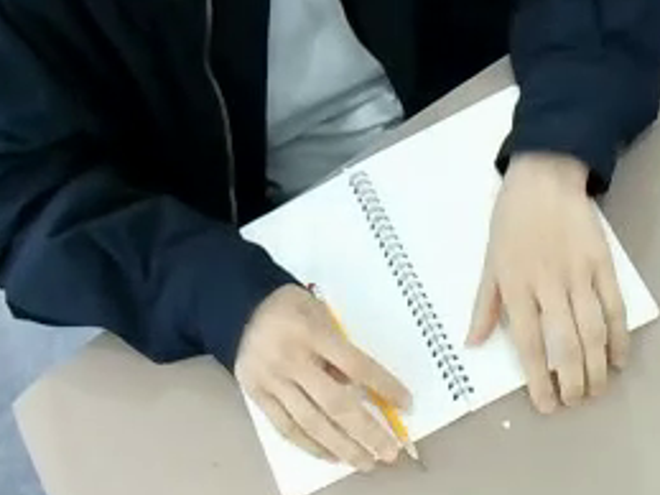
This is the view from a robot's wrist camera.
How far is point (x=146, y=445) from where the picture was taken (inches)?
about 25.7 in
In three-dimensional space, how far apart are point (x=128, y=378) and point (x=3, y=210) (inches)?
about 6.2 in
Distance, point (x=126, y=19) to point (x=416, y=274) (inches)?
about 11.6 in
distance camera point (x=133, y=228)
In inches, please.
about 25.6 in
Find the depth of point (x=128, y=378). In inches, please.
about 26.7 in
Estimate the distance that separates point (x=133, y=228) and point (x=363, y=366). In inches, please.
about 7.7 in
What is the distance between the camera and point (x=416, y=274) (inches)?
about 25.2 in
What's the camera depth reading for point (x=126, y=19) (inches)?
about 27.0 in
